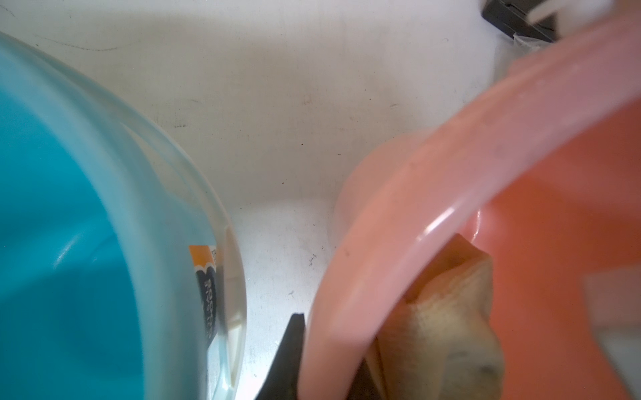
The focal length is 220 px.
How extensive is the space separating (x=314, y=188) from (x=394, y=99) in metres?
0.155

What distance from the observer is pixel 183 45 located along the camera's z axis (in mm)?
258

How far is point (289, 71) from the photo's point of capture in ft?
0.901

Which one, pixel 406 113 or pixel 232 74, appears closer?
pixel 232 74

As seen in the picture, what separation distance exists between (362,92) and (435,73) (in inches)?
4.44

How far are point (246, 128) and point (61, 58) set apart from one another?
0.200 meters

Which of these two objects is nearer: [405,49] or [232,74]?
[232,74]

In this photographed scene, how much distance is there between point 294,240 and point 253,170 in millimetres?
86

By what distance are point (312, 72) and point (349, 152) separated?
0.105 metres

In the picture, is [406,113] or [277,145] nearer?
[277,145]

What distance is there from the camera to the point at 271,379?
6.3 centimetres

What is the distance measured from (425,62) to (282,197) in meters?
0.262

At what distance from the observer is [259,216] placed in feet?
0.800

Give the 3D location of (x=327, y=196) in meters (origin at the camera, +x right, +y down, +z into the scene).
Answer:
(0.010, -0.003, 0.259)

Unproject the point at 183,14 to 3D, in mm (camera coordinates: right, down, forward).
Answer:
(-161, -205, 264)

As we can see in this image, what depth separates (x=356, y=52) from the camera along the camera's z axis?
0.965 feet

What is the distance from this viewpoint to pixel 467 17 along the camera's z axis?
13.06 inches

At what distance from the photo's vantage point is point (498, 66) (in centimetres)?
32.7

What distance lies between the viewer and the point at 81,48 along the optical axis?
0.785ft

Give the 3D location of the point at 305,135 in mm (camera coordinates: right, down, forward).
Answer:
(-16, -71, 266)

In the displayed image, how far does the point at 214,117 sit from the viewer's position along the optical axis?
0.252 m
